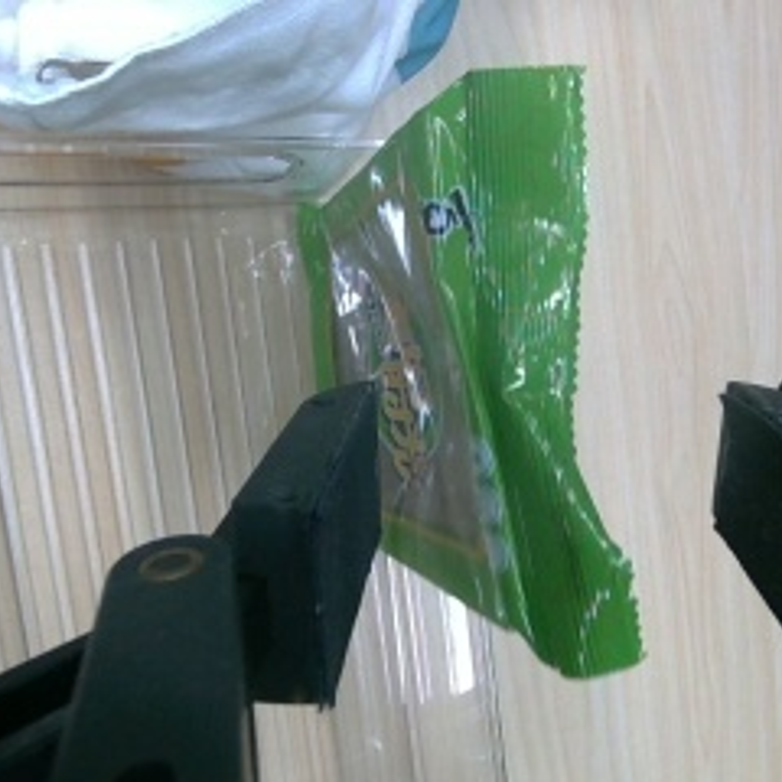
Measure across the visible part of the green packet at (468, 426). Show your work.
Real span ≈ 10.4 cm
Edge pixels: (433, 103), (489, 618)
Span in pixels = √((489 − 433)² + (618 − 103)²) = 518 px
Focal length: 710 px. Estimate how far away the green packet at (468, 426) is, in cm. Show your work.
Depth = focal length × real span / span in pixels = 710 × 10.4 / 518 = 14.3 cm
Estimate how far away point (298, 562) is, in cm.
7.2
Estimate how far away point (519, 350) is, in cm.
13.3
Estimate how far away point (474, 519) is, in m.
0.145
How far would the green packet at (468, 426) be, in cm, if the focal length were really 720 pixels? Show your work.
Depth = focal length × real span / span in pixels = 720 × 10.4 / 518 = 14.5 cm
